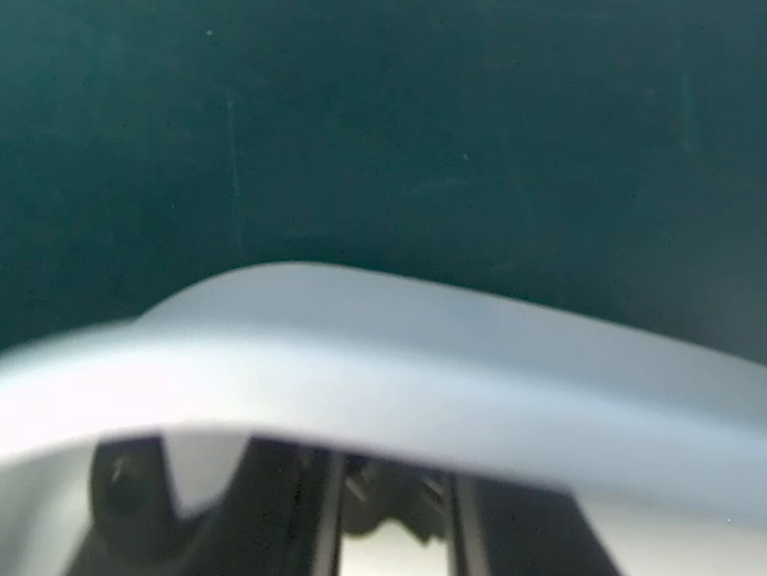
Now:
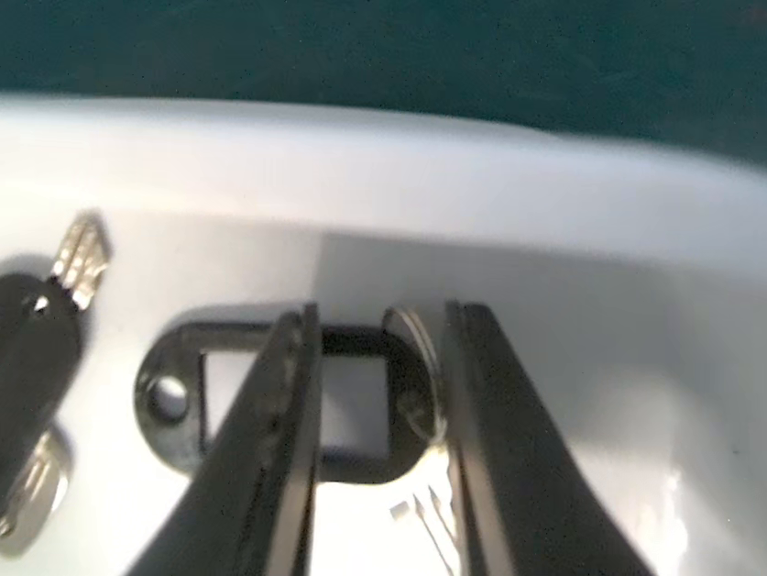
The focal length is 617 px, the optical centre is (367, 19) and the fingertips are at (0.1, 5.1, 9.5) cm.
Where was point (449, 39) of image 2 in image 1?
[692, 262]
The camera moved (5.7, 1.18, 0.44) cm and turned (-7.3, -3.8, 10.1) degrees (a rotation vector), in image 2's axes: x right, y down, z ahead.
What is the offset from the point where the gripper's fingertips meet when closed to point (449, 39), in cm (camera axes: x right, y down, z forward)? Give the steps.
Same point in image 1: (692, 262)
Lens distortion: small
Without the rotation = (692, 262) rotated by (7.3, 3.8, -10.1) degrees = (765, 120)
Parallax in x = 765 − 449 = 316 px
Pixels from centre = 765 − 367 = 398 px
Depth = (focal length × move right − pixels from centre × move ahead) / parallax = (617 × 5.7 − 398 × 0.44) / 316 = (3516.9 − 175.12) / 316 = 3341.78 / 316 = 10.6 cm
Right of the camera = (x − centre x) × depth / focal length = (449 − 367) × 10.6 / 617 = 1.4 cm
Down from the camera = (y − centre y) × depth / focal length = (39 − 19) × 10.6 / 617 = 0.3 cm
From the fingertips = (right, down, depth) − fingertips = (1.4, 0.3, 10.6) − (0.1, 5.1, 9.5) = (1.3, -4.8, 1.1) cm
Between the fingers? no
